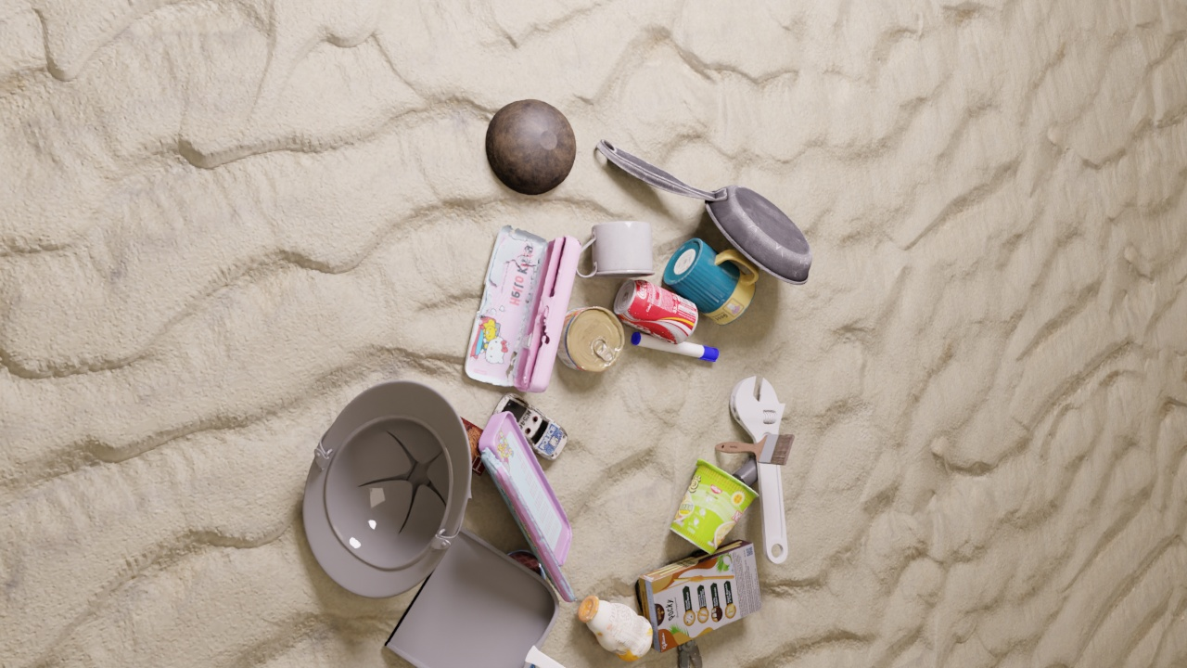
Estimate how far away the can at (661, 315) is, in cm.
116.1
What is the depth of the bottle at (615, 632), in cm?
114.2
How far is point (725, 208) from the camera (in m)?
1.151
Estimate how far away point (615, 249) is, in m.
1.084
